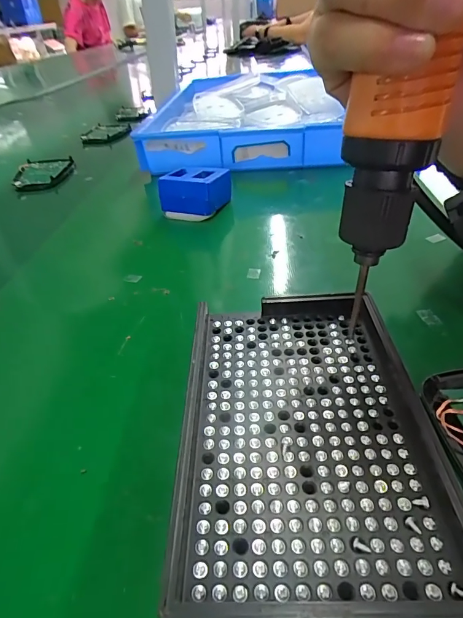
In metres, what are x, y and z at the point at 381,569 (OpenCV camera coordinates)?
(0.044, 0.076, 0.111)

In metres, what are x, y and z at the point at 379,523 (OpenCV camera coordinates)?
(0.047, 0.068, 0.120)

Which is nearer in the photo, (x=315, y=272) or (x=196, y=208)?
(x=315, y=272)

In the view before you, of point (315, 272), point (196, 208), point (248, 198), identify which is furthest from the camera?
point (248, 198)

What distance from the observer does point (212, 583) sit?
4.37 inches

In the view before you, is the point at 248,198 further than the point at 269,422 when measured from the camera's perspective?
Yes

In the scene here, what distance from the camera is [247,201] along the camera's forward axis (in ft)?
1.476

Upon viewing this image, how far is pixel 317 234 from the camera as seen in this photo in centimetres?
30.5

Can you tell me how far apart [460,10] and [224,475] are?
6.27 inches

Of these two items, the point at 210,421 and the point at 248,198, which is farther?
the point at 248,198

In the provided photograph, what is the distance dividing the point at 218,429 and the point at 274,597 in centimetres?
5.8

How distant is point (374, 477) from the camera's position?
0.433ft

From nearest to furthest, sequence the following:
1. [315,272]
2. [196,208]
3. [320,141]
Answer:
1. [315,272]
2. [196,208]
3. [320,141]

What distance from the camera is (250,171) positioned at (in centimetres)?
43.5

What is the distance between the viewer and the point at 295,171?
16.82 inches

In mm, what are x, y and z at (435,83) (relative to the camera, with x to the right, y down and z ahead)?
(64, -71, 119)

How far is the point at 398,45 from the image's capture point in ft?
0.362

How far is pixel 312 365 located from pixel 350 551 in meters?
0.076

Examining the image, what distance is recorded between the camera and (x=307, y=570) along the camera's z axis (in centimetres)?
11.2

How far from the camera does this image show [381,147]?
13.0 centimetres

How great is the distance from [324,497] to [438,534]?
1.36 inches

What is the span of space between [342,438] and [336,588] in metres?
0.049

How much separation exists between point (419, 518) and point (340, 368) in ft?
0.216
